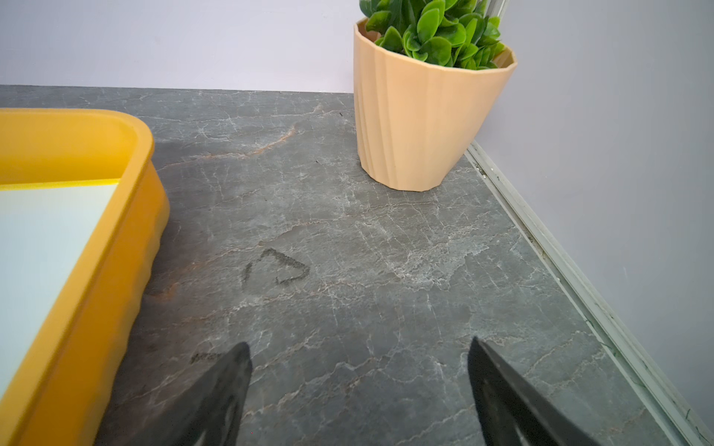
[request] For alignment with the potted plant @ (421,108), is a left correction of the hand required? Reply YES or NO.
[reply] NO
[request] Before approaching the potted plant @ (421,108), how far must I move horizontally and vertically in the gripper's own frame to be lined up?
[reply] 4.6 centimetres right, 7.2 centimetres up
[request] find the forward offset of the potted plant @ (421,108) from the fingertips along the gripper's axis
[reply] 14.1 centimetres
